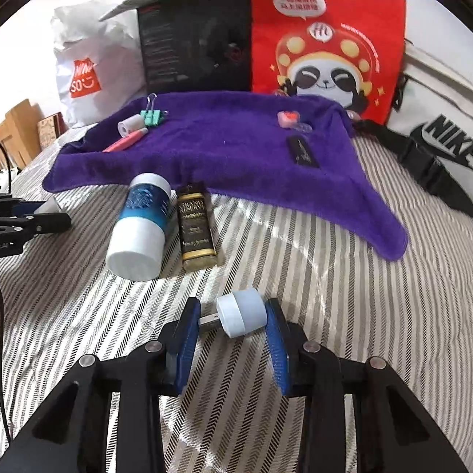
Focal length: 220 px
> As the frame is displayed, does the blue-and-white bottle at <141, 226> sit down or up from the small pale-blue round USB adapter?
up
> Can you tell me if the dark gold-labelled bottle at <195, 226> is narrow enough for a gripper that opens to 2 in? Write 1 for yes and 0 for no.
1
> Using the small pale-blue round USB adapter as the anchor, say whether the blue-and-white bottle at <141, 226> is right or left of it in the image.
left
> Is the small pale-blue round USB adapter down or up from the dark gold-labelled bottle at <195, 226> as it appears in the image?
down
